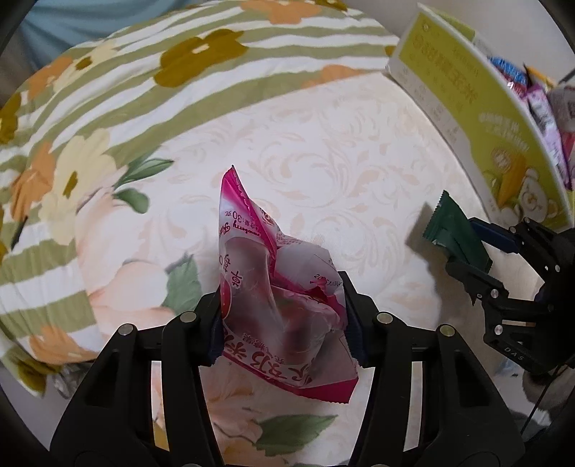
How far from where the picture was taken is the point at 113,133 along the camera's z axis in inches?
13.65

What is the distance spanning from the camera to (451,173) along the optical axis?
19.9 centimetres

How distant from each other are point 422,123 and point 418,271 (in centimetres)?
17.8

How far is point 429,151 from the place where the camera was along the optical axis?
0.660ft

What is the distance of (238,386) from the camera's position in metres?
0.12

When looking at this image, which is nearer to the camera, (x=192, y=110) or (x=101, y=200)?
(x=101, y=200)

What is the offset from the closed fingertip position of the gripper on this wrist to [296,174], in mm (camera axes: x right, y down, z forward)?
(8, -70, 37)

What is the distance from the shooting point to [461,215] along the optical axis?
0.14 meters

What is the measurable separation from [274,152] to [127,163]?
0.35 meters

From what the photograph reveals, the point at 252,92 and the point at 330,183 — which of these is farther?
the point at 252,92

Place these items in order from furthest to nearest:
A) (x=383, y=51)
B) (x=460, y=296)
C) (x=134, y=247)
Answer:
1. (x=383, y=51)
2. (x=460, y=296)
3. (x=134, y=247)

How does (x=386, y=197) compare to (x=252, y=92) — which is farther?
(x=252, y=92)

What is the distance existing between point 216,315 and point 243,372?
0.259ft

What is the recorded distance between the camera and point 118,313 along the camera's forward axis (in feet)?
0.38

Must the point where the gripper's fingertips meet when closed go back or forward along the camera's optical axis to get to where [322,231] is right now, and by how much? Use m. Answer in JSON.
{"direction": "forward", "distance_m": 0.027}

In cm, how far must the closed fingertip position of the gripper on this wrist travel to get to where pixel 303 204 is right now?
5.6

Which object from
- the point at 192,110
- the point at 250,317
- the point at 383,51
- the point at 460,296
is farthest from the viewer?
the point at 383,51

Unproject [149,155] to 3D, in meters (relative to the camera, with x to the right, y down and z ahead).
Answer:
(-0.123, -0.058, 0.165)

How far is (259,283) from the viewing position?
0.252 ft

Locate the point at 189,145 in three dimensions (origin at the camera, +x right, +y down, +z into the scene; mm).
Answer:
(-83, -63, 168)

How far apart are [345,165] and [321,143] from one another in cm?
2.8

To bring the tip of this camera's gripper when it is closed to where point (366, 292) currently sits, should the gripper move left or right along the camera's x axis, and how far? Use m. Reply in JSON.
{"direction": "right", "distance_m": 0.059}

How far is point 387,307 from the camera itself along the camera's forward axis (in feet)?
0.48

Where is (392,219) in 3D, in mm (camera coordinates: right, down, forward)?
(88, -1, 168)

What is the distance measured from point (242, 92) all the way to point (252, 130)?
0.29 metres

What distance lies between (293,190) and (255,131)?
0.06 m

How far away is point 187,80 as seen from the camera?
1.294 feet
